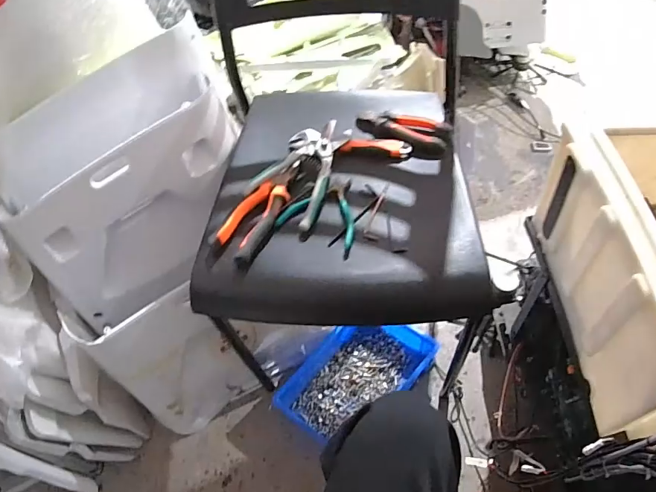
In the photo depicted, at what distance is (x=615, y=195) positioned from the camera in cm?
42.1

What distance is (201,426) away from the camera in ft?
2.989

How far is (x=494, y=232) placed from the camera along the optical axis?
1120 millimetres

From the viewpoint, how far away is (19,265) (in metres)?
0.674

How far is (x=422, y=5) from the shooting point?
2.136ft

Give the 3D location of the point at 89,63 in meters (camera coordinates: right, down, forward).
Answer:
(-0.380, -0.299, 0.626)

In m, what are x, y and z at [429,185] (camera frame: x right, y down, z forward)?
(0.147, -0.089, 0.658)

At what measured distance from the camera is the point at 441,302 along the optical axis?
1.865ft

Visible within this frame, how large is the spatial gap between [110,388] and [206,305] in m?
0.330

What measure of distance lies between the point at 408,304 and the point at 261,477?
0.534 meters

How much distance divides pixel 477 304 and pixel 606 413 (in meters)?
0.221

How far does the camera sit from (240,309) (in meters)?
0.608

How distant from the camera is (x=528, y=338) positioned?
70.6 cm

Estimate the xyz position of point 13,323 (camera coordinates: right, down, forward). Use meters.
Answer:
(-0.475, 0.110, 0.571)

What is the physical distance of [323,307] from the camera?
0.589 meters
